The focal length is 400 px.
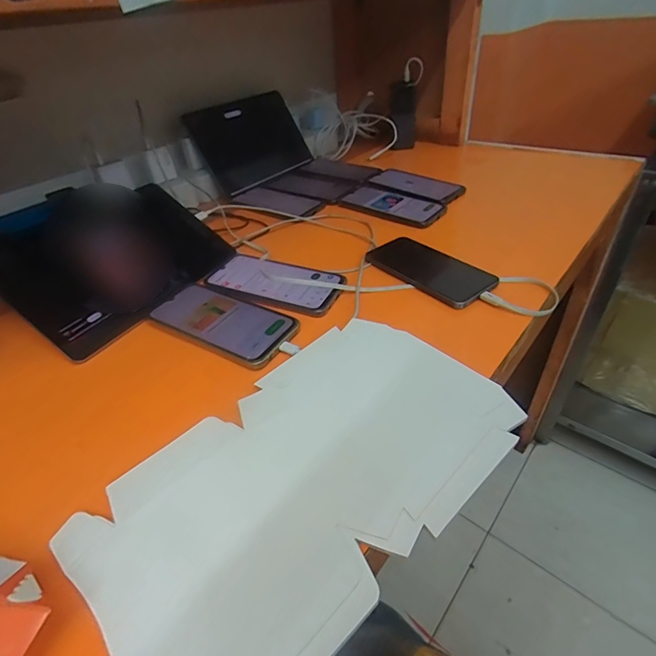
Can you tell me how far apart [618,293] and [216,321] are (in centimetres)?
97.3

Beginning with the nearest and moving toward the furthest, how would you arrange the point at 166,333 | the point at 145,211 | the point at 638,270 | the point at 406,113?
the point at 166,333
the point at 145,211
the point at 406,113
the point at 638,270

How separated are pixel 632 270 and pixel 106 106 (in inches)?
51.23

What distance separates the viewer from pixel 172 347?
444 millimetres

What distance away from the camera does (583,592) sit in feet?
2.952

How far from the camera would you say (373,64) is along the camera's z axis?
880mm

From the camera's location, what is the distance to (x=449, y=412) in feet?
1.100

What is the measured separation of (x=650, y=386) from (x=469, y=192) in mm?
696

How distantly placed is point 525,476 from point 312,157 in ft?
3.329

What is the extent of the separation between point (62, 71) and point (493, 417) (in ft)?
2.466

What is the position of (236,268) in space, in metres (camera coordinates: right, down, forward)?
(-0.120, -0.078, 0.520)

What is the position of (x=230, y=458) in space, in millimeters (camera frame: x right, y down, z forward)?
(-78, 104, 319)

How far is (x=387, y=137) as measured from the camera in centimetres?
92.8

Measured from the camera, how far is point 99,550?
265 millimetres

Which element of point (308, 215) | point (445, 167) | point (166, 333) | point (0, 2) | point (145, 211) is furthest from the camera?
point (445, 167)

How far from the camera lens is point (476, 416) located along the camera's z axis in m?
0.329

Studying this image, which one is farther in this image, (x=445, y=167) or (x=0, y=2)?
(x=445, y=167)

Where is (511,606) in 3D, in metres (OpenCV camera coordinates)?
(0.412, 0.626, 0.896)

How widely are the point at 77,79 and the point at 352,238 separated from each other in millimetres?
493

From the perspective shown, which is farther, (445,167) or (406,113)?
(445,167)

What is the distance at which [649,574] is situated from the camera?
910 millimetres

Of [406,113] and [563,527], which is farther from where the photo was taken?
[563,527]

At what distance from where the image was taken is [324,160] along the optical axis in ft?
2.784
